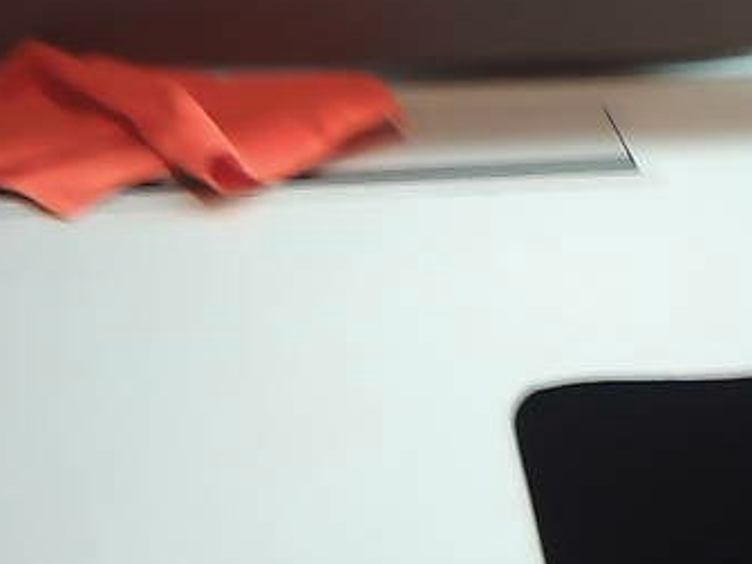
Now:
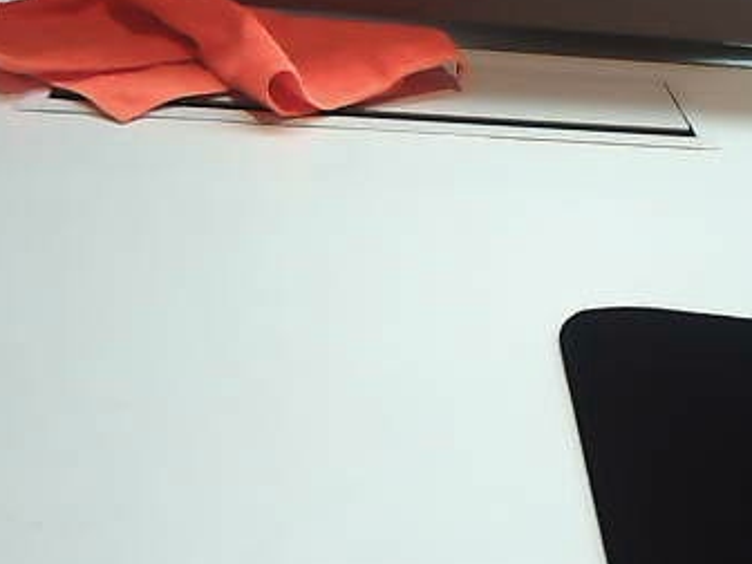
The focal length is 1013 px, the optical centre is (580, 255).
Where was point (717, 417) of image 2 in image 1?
[666, 493]
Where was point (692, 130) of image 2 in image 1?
[633, 160]
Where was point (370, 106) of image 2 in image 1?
[315, 169]
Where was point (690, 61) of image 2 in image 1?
[627, 80]
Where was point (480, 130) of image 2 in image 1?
[424, 184]
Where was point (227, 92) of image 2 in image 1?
[168, 172]
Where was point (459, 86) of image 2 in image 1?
[402, 135]
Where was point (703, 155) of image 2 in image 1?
[646, 185]
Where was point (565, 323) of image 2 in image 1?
[518, 408]
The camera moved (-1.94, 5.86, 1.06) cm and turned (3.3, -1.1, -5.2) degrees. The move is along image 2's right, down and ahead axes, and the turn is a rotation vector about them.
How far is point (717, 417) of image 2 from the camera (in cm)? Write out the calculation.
Match in image 1: (666, 493)
Lens distortion: small
With the camera's turn undone = (666, 493) rotated by (-3.3, 1.1, 5.2) degrees = (662, 564)
Shift in y = 564 - 417 = 147 px
Pixels from centre = 564 - 255 = 309 px
Depth = (focal length * move down - pixels from centre * move ahead) / shift = (1013 * 5.86 - 309 * 1.06) / 147 = (5936.18 - 327.54) / 147 = 5608.64 / 147 = 38.2 cm
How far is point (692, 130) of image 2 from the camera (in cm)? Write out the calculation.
Match in image 1: (633, 160)
Lens distortion: small
With the camera's turn undone = (633, 160) rotated by (-3.3, 1.1, 5.2) degrees = (658, 225)
Shift in y = 225 - 130 = 95 px
Pixels from centre = 225 - 255 = -30 px
Depth = (focal length * move down - pixels from centre * move ahead) / shift = (1013 * 5.86 - (-30) * 1.06) / 95 = (5936.18 - (-31.8)) / 95 = 5967.98 / 95 = 62.8 cm
